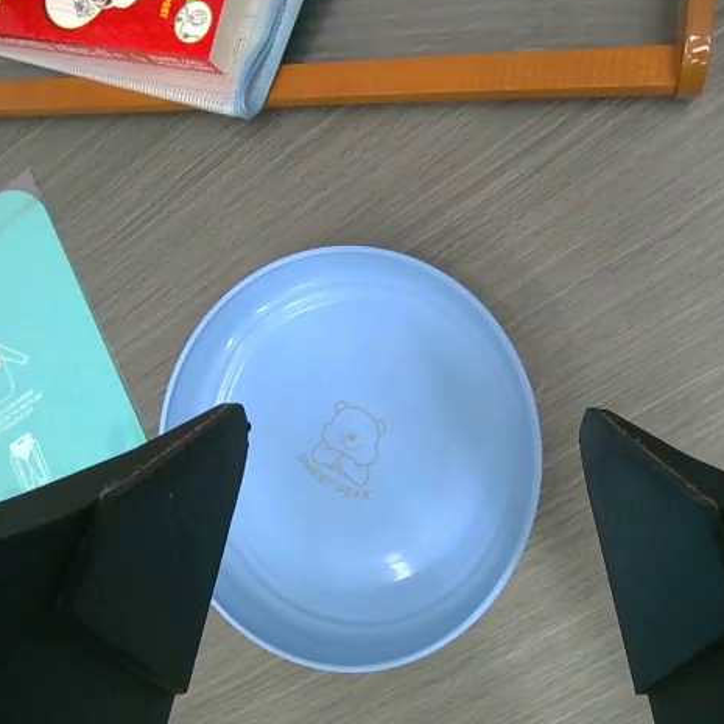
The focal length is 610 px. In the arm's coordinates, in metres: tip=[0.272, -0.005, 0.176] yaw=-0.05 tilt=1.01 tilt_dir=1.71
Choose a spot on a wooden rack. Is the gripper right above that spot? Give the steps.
Wooden rack: at (656, 69)
Going straight down, the gripper lands at: (501, 418)
Offset right in the picture ≈ 0.073 m
Offset up in the picture ≈ 0.158 m
Picture right, in the arm's axes = (cos(yaw), sin(yaw)) = (cos(-0.05), sin(-0.05)) = (0.999, -0.050)
Picture up, in the arm's axes = (-sin(yaw), cos(yaw)) = (0.050, 0.999)
Move = offset right * picture right + offset up * picture up = 0.073 * (0.999, -0.050) + 0.158 * (0.050, 0.999) = (0.081, 0.154) m
Goal = tip + move = (0.272, -0.005) + (0.081, 0.154) = (0.353, 0.149) m
Length of the move = sqrt(0.081^2 + 0.154^2) = 0.174 m
Lined up (within 0.02 m)? 0.174 >= 0.02, so no
